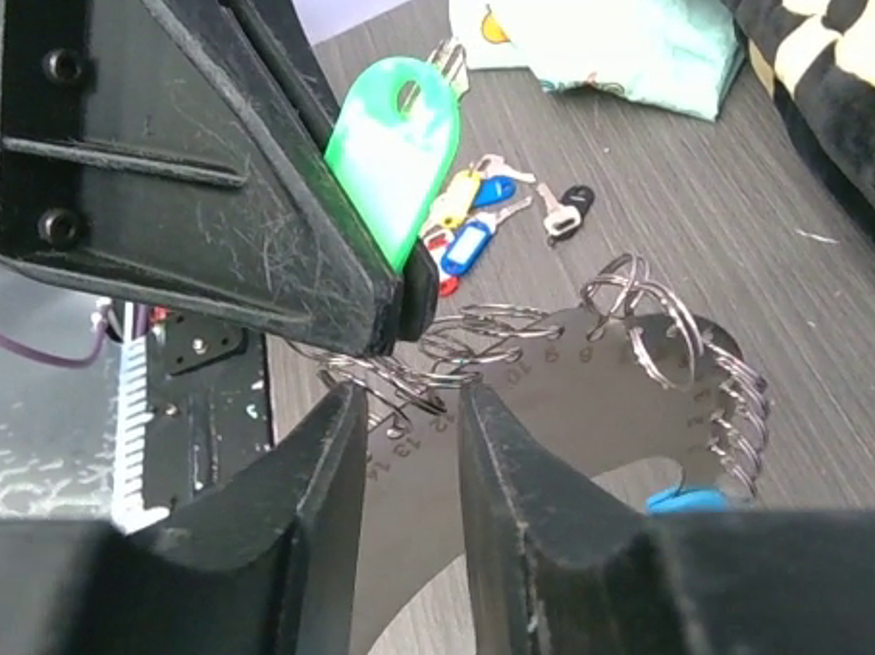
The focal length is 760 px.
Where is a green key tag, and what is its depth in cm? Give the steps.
Pixel: (392, 151)
Edge pixels: (361, 213), (430, 64)
Apparent size = √((430 - 361)² + (213 - 64)²) = 164 px
Physical size ≈ 2.5 cm
Depth = focal length · physical size / apparent size = 760 · 2.5 / 164 = 11.6 cm
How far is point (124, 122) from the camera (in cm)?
14.0
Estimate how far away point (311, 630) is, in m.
0.083
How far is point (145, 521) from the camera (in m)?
0.523
